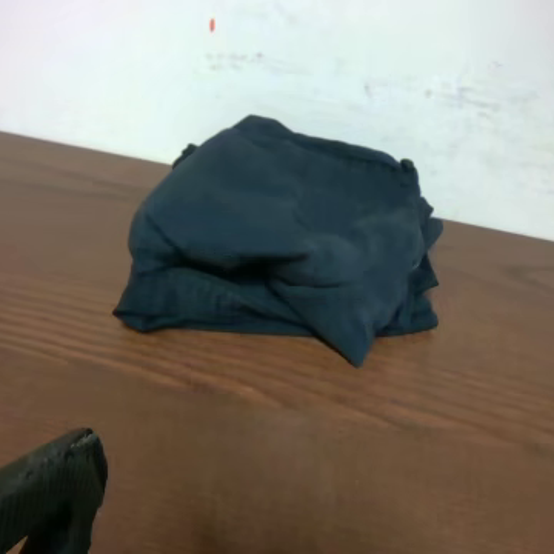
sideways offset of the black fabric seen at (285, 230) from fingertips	Left by 0.039 m.
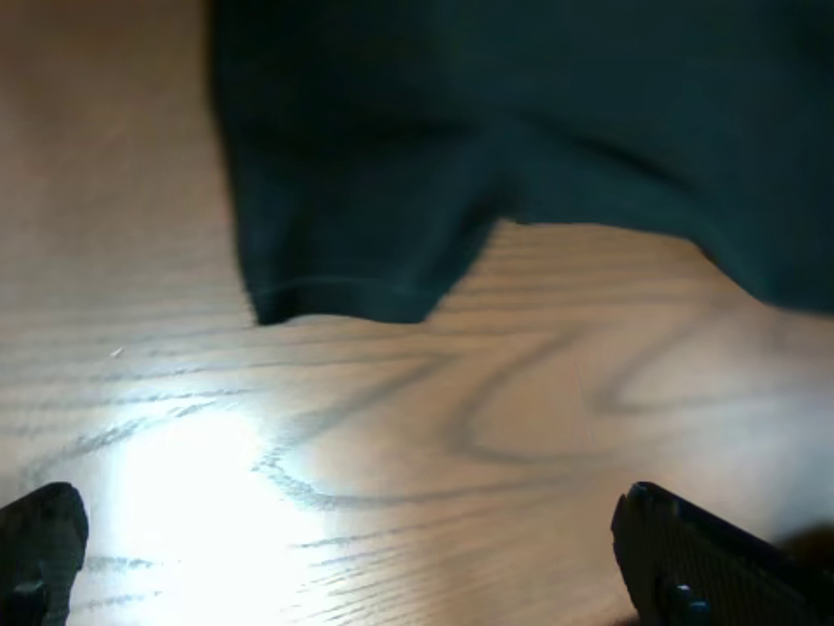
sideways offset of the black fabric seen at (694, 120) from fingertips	Right by 0.182 m.
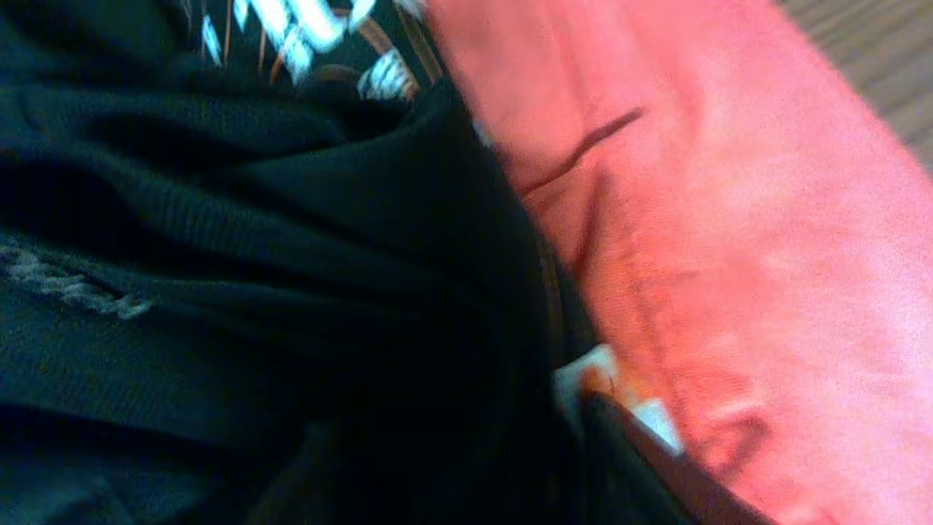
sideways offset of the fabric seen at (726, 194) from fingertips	Right by 0.074 m.
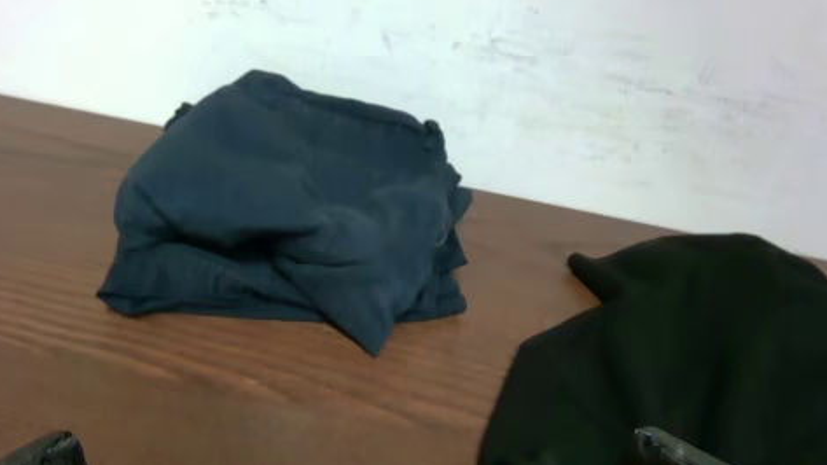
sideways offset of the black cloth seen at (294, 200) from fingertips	Left by 0.037 m.
